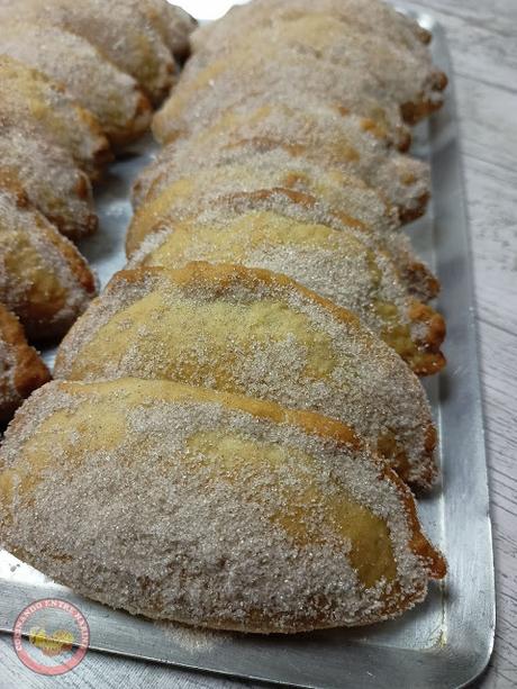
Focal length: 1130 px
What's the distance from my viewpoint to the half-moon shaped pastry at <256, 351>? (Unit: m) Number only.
0.362
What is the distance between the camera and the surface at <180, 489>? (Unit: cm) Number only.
33.5
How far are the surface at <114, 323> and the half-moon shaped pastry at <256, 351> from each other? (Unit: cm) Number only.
5.5
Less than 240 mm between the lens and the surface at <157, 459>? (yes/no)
no
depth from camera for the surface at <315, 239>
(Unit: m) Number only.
0.397
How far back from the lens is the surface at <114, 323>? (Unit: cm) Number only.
38.5
